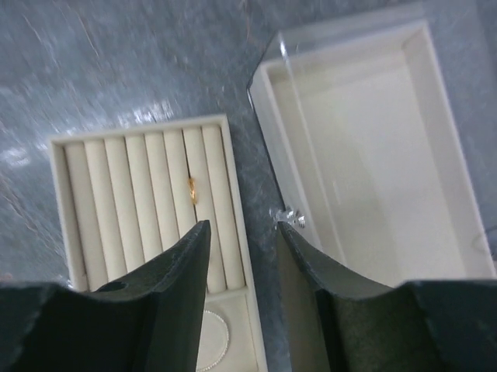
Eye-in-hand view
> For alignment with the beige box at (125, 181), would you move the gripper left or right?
left
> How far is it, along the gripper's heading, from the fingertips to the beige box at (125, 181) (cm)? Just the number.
7.8
